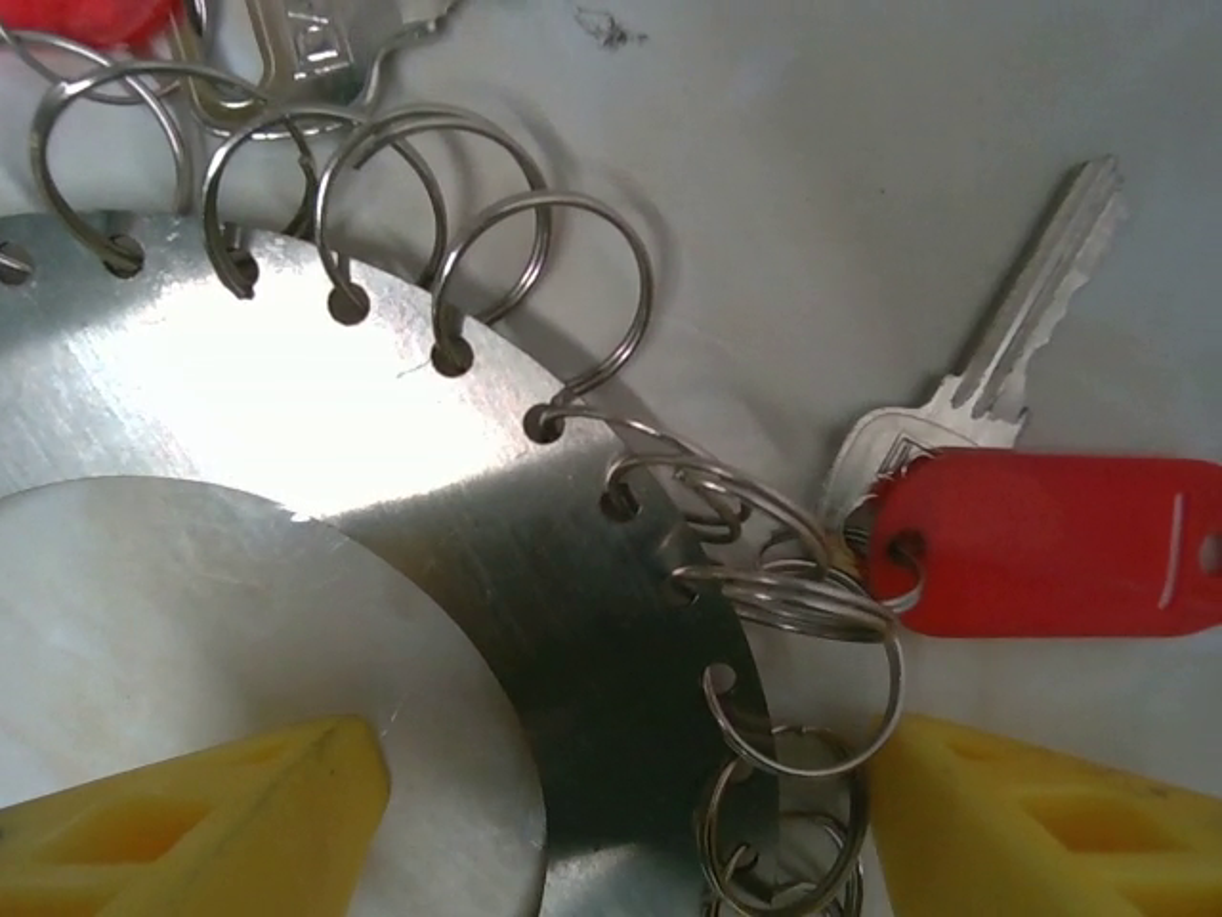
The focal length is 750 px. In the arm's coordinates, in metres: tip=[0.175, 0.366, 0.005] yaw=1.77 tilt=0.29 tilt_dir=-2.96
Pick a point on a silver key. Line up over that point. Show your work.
Silver key: pixel (978, 405)
Spot straight below the gripper: (616, 750)
Offset right in the picture ≈ 0.041 m
Offset up in the picture ≈ 0.043 m
Picture right, in the arm's axes = (cos(yaw), sin(yaw)) = (cos(1.77), sin(1.77)) = (-0.198, 0.980)
Picture up, in the arm's axes = (-sin(yaw), cos(yaw)) = (-0.980, -0.198)
Move = offset right · picture right + offset up · picture up = 0.041 · (-0.198, 0.980) + 0.043 · (-0.980, -0.198) = (-0.050, 0.032) m
Target = tip + move = (0.175, 0.366) + (-0.050, 0.032) = (0.125, 0.398) m
Length of the move = √((-0.050)² + 0.032²) = 0.059 m
Lined up already (within 0.02 m)? 0.059 ≥ 0.02, so no
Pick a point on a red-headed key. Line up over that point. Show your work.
Red-headed key: pixel (1037, 545)
Spot straight below the gripper: (616, 750)
Offset right in the picture ≈ 0.047 m
Offset up in the picture ≈ 0.027 m
Picture right, in the arm's axes = (cos(yaw), sin(yaw)) = (cos(1.77), sin(1.77)) = (-0.198, 0.980)
Picture up, in the arm's axes = (-sin(yaw), cos(yaw)) = (-0.980, -0.198)
Move = offset right · picture right + offset up · picture up = 0.047 · (-0.198, 0.980) + 0.027 · (-0.980, -0.198) = (-0.036, 0.041) m
Target = tip + move = (0.175, 0.366) + (-0.036, 0.041) = (0.139, 0.407) m
Length of the move = √((-0.036)² + 0.041²) = 0.055 m
Lined up already (within 0.02 m)? 0.055 ≥ 0.02, so no
